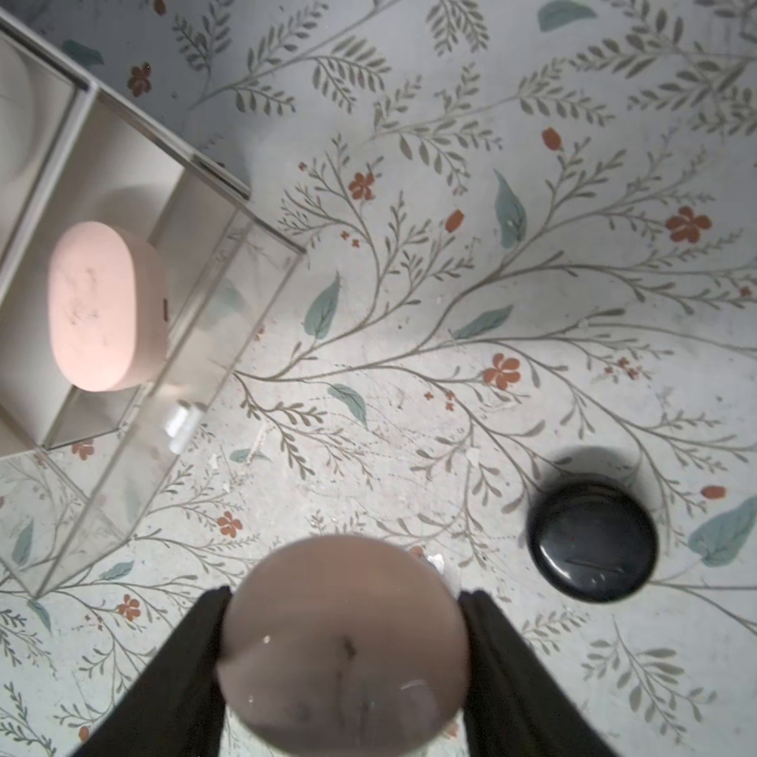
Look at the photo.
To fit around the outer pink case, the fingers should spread 4.3 centimeters.
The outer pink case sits 15.5 centimeters from the camera.
